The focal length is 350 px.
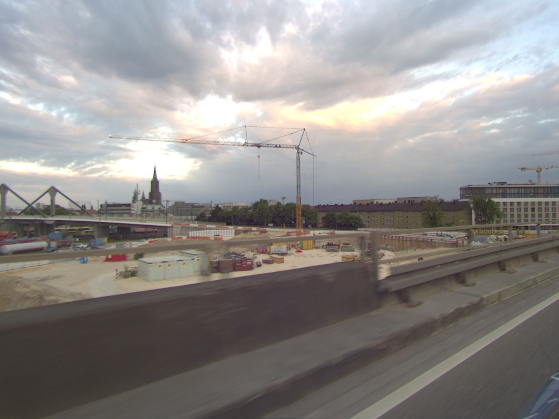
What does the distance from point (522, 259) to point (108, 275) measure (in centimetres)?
6631

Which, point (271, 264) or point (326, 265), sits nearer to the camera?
point (326, 265)

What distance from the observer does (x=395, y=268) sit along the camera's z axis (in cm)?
5967

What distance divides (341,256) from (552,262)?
205 feet

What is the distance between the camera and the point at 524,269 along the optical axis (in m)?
7.51

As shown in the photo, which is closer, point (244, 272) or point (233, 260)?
point (244, 272)

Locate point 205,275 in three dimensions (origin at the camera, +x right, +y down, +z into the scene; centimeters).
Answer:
(-1210, 1047, 5726)

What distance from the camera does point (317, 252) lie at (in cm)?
7689

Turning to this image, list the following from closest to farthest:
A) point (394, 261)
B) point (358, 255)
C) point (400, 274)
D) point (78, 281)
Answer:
1. point (400, 274)
2. point (78, 281)
3. point (394, 261)
4. point (358, 255)

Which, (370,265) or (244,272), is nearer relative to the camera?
(370,265)

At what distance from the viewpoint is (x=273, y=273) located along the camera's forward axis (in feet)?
165

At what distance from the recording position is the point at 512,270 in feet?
23.3

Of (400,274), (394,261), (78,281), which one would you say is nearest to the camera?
(400,274)

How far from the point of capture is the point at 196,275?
189 feet

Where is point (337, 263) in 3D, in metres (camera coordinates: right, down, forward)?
(9.62, 8.69, 57.23)

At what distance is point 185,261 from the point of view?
185ft

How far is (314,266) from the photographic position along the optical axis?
2313 inches

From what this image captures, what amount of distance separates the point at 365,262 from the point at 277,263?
15.8m

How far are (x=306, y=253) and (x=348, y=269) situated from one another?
23487 mm

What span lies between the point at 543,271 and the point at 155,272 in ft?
174

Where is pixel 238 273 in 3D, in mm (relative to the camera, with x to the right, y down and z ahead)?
(-6973, 10475, 58880)

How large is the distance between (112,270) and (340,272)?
4879cm

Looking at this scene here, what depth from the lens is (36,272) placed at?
252 feet
